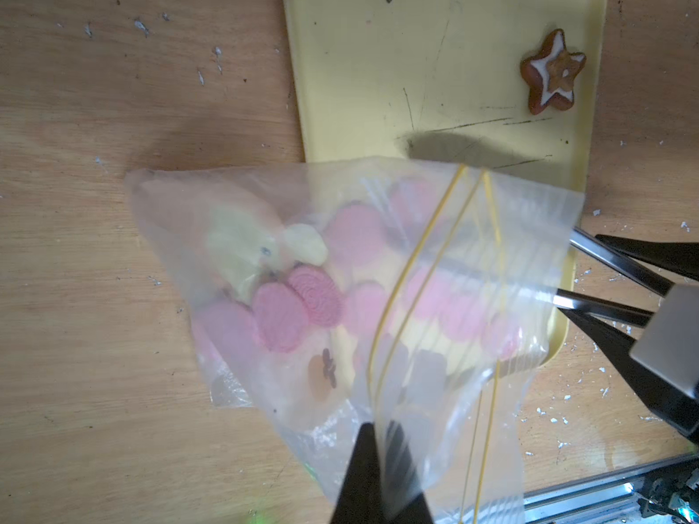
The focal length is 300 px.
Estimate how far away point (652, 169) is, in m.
0.282
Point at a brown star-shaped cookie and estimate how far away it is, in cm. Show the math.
Position in the image: (552, 69)
Edge pixels: (531, 56), (574, 98)
Apparent size = sqrt((574 - 531)**2 + (98 - 56)**2) = 60 px
Real size ~ 4.7 cm
Distance = focal length * real size / apparent size = 300 * 4.7 / 60 = 23.5 cm
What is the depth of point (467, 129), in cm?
22.2
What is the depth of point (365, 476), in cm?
7.2
